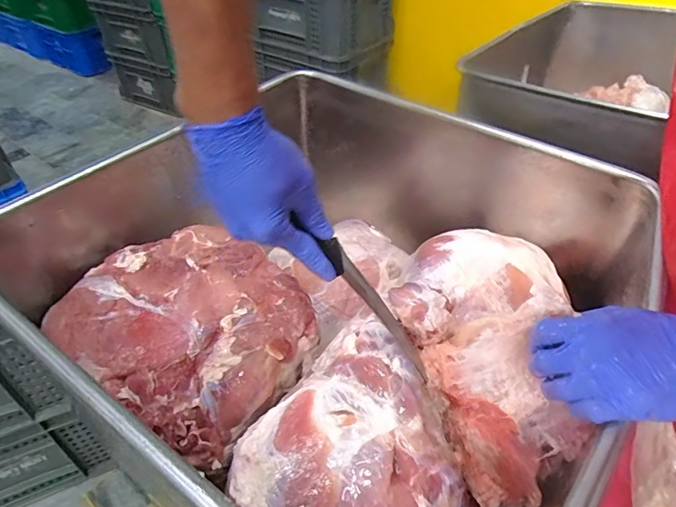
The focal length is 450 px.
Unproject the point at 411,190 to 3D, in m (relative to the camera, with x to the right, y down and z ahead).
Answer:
(0.158, -0.134, 0.962)

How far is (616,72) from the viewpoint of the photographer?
124.1 cm

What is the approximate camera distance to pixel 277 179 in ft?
1.135

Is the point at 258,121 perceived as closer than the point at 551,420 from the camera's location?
Yes

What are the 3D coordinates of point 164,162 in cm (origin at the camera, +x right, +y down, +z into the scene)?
(-26.6, -14.0, 69.1)

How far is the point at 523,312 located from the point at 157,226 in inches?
22.64

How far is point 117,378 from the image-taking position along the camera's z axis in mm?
529

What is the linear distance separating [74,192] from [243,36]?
1.399 feet

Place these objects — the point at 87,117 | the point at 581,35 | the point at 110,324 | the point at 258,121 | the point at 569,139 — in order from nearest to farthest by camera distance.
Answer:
the point at 258,121, the point at 110,324, the point at 569,139, the point at 581,35, the point at 87,117

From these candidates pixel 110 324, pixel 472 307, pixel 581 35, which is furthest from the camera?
pixel 581 35

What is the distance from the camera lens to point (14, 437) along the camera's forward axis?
2.653 ft

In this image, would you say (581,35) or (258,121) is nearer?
(258,121)

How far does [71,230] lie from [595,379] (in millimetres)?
659

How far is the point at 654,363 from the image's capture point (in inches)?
14.21

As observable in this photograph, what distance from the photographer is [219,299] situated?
1.992 feet

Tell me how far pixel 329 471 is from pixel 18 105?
2.630m

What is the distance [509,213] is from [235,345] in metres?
0.540

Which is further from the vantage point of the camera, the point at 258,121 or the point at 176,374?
the point at 176,374

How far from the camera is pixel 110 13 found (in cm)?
199.8

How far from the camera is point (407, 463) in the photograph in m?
0.434

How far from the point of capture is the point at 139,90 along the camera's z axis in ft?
7.363

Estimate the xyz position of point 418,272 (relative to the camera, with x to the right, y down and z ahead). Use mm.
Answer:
(119, 28, 665)

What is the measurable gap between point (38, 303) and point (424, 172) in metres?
0.715
